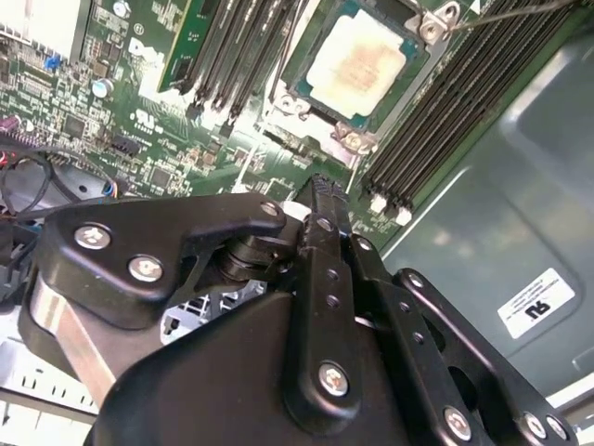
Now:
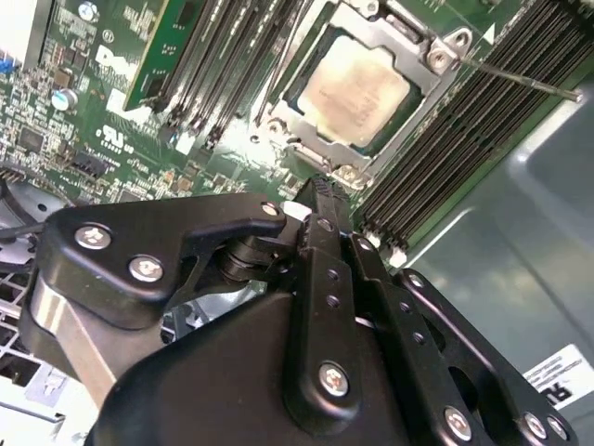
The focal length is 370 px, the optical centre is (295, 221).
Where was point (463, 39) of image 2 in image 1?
[452, 11]
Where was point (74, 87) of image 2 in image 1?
[110, 77]
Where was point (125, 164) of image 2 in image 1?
[156, 144]
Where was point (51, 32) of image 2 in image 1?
[90, 28]
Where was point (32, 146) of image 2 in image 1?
[75, 132]
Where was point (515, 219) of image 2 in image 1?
[506, 172]
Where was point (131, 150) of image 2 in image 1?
[161, 131]
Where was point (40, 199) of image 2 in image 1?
[81, 181]
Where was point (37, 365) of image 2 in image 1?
hidden
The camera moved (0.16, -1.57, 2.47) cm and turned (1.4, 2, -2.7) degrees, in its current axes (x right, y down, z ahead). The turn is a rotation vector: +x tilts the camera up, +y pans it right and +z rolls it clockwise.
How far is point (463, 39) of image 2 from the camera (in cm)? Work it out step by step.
In image 1: (452, 11)
Lens distortion: small
Corrected for the turn = (452, 11) rotated by (-1.4, -2, 2.7) degrees = (444, 33)
Parallax in x = 444 - 463 = -19 px
Pixels from centre = 444 - 295 = 149 px
Depth = (focal length * move right - pixels from centre * move ahead) / parallax = (370 * 0.16 - 149 * 2.47) / (-19) = (59.2 - 368.03) / (-19) = -308.83 / (-19) = 16.3 cm
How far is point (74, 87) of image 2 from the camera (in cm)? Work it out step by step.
In image 1: (110, 77)
Lens distortion: small
Corrected for the turn = (110, 77) rotated by (-1.4, -2, 2.7) degrees = (102, 76)
Parallax in x = 102 - 74 = 28 px
Pixels from centre = 102 - 295 = -193 px
Depth = (focal length * move right - pixels from centre * move ahead) / parallax = (370 * 0.16 - (-193) * 2.47) / 28 = (59.2 - (-476.71)) / 28 = 535.91 / 28 = 19.1 cm
